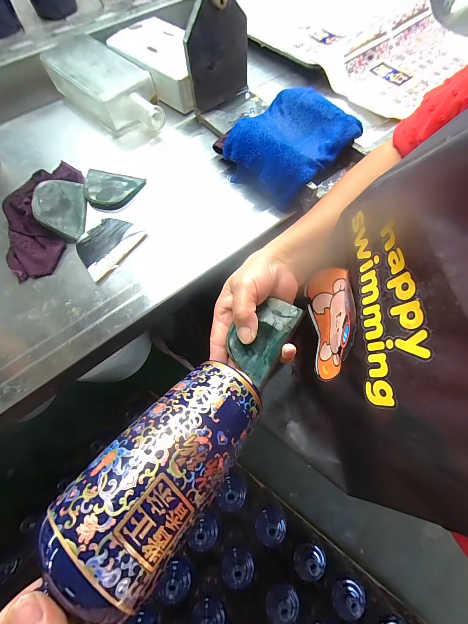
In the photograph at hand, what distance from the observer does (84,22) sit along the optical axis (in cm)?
49.4

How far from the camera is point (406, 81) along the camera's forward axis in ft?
1.416

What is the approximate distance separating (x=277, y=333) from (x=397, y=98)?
45.3cm

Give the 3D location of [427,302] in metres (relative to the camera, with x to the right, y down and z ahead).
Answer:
(0.114, -0.006, 0.151)

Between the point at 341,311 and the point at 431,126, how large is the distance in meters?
0.182

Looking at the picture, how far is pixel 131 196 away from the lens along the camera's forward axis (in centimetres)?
34.4

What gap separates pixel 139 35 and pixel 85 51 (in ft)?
0.360

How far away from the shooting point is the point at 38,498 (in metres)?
0.600

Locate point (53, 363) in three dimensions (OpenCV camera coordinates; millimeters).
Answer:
(-184, 53, 264)

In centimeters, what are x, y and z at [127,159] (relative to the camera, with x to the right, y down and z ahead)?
(-17.0, -24.3, 41.2)

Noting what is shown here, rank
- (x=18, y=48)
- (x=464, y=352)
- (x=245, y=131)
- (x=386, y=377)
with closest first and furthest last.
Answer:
(x=464, y=352)
(x=386, y=377)
(x=245, y=131)
(x=18, y=48)

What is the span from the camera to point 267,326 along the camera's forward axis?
0.265 m

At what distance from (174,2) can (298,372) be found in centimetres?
75.8

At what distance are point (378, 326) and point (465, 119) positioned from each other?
15.0 cm

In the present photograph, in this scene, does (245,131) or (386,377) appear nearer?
(386,377)

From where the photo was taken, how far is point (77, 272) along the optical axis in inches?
12.13

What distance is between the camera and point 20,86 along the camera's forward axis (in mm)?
439

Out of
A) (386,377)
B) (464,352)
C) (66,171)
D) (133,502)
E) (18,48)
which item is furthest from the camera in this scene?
(18,48)

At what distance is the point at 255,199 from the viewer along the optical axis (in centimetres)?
34.4

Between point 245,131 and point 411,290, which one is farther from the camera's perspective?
point 245,131

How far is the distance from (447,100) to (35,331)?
17.76 inches

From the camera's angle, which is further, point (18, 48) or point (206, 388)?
point (18, 48)

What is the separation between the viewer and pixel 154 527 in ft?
0.502
